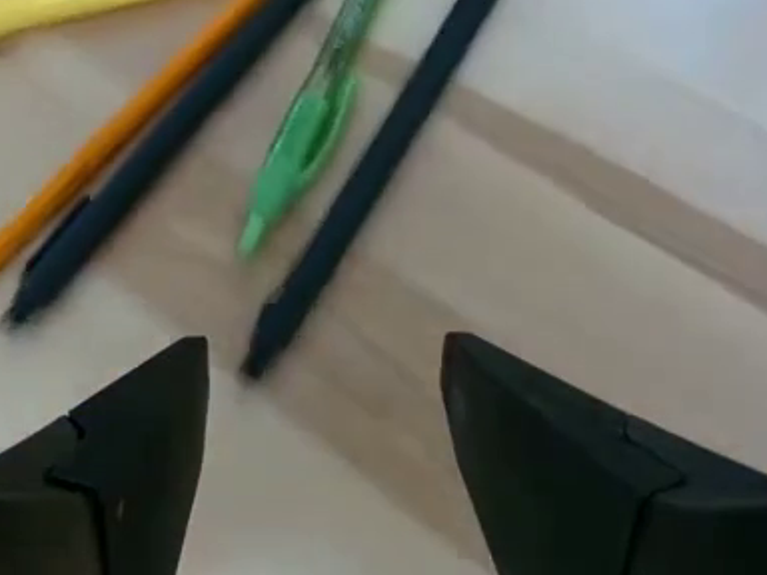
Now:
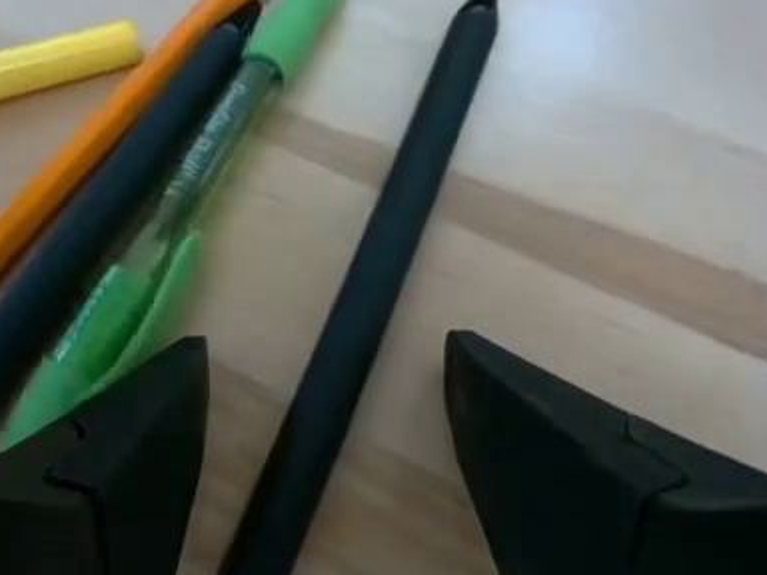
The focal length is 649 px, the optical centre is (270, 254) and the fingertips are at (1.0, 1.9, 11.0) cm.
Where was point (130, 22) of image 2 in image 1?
out of view
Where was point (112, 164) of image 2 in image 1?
[223, 55]
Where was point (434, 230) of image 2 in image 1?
[440, 126]
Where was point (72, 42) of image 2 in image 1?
out of view
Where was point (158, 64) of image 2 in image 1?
out of view
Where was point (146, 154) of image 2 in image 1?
[246, 51]
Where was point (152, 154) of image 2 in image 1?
[250, 51]
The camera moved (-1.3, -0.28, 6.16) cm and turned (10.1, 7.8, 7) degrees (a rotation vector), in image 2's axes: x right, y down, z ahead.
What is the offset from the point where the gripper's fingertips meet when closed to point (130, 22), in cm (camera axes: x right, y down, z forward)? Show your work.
Same point in image 1: out of view, so can't triangulate
Depth ≈ 13.8 cm
Right of the camera = (x - centre x) · depth / focal length = (130 - 270) · 13.8 / 649 = -3.0 cm
Down from the camera = (y - centre y) · depth / focal length = (22 - 254) · 13.8 / 649 = -4.9 cm
Offset = (right, down, depth) - fingertips = (-3.0, -4.9, 13.8) - (1.0, 1.9, 11.0) = (-4.0, -6.8, 2.8) cm
Would closing now pinch that exact spot? no
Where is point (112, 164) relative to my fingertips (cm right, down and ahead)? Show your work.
Same point in image 1: (223, 55)
Lens distortion: small
Without the rotation = (223, 55) rotated by (-10.1, -7.8, -7) degrees = (119, 184)
Disparity in y = 184 - 164 = 20 px
Pixels from centre = 184 - 254 = -70 px
Depth = (focal length · move down - pixels from centre · move ahead) / disparity = (649 · (-0.28) - (-70) · 6.16) / 20 = (-181.72 - (-431.2)) / 20 = 249.48 / 20 = 12.5 cm
Right of the camera = (x - centre x) · depth / focal length = (112 - 270) · 12.5 / 649 = -3.0 cm
Down from the camera = (y - centre y) · depth / focal length = (164 - 254) · 12.5 / 649 = -1.7 cm
Offset = (right, down, depth) - fingertips = (-3.0, -1.7, 12.5) - (1.0, 1.9, 11.0) = (-4.0, -3.6, 1.5) cm
Would closing now pinch that exact spot? no
